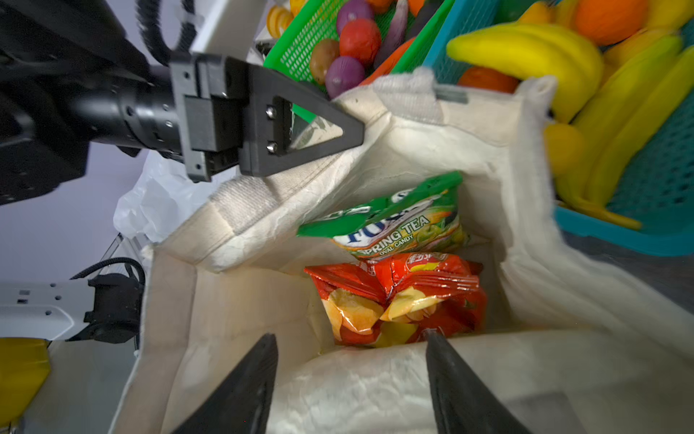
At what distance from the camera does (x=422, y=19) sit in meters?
0.390

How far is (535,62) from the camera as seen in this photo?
0.232m

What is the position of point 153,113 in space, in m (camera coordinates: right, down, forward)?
(-0.129, -0.059, 0.159)

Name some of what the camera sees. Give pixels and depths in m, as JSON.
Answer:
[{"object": "green snack packet", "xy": [394, 221], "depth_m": 0.191}, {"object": "red snack packets", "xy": [398, 297], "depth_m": 0.203}]

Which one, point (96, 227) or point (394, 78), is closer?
point (394, 78)

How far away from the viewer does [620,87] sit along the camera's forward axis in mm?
242

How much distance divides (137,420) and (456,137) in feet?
0.788

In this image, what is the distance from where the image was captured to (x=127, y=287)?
0.378m

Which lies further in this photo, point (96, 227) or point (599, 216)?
point (96, 227)

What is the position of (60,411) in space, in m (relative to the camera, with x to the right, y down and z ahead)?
(-0.603, 0.395, 0.507)

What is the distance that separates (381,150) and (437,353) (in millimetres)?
144

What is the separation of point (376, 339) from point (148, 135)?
227 mm

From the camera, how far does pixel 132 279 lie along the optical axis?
391 millimetres

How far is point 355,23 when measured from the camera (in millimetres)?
415

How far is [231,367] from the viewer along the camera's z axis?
191 millimetres

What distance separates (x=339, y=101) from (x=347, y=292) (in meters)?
0.149

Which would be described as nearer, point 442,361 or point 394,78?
point 442,361

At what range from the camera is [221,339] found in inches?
7.55
